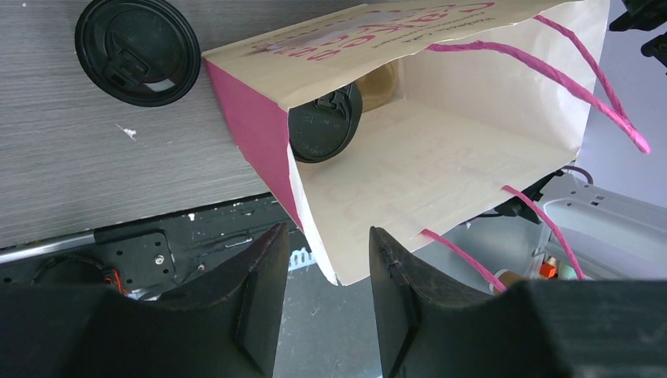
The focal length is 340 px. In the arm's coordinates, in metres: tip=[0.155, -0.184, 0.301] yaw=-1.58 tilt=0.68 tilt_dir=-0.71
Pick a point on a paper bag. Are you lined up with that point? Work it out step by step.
Paper bag: at (478, 129)
Spot straight below the gripper: (306, 212)
Error right in the image ≈ 0.202 m
Error up in the image ≈ 0.011 m
Image right, in the arm's axes = (cos(yaw), sin(yaw)) = (cos(-1.58), sin(-1.58)) = (-0.009, -1.000)
Image up, in the arm's axes = (-sin(yaw), cos(yaw)) = (1.000, -0.009)
Move = error right × image right + error up × image up = 0.202 × (-0.009, -1.000) + 0.011 × (1.000, -0.009) = (0.009, -0.202) m
Target = tip + move = (0.155, -0.184) + (0.009, -0.202) = (0.164, -0.386) m
Length of the move = √(0.009² + (-0.202)²) = 0.202 m
Lined up (within 0.02 m)? 0.202 ≥ 0.02, so no
